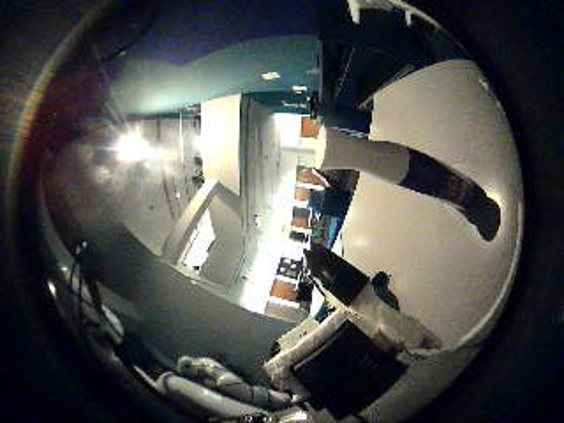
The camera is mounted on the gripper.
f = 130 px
Prompt: Let me know the depth of the surface at 185,228. (Unit: meters)
Response: 2.91 metres

Prompt: If I'm looking through this camera, how far away is the surface at 214,296 (meters)?
Response: 1.98 metres

Prompt: Tell which is farther away: the surface at 344,237 or the surface at 244,309.
Response: The surface at 244,309

Prompt: How far away does the surface at 192,187 sit from the point where this was shot (meters)?
Response: 4.48 metres

Prompt: What is the distance between the camera and the surface at 231,274 (meters)?
Response: 3.89 metres

Prompt: Tell me how far into the scene the surface at 369,258 sits, measured from the camera. (Unit: meters)
Response: 0.40 metres

Prompt: distance from the surface at 344,237 to the surface at 214,296 (meters)?
Response: 2.47 metres

